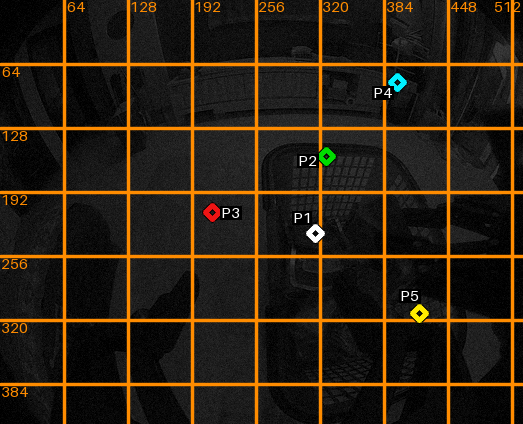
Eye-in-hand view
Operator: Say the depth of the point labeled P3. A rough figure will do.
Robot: 32 centimeters
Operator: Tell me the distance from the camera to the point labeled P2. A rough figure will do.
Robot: 22 centimeters
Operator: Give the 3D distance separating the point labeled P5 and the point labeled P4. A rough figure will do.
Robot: 165 centimeters
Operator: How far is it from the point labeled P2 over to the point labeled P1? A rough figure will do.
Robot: 10 centimeters
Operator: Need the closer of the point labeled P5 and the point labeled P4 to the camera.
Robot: The point labeled P5
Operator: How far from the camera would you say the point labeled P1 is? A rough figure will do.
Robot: 26 centimeters
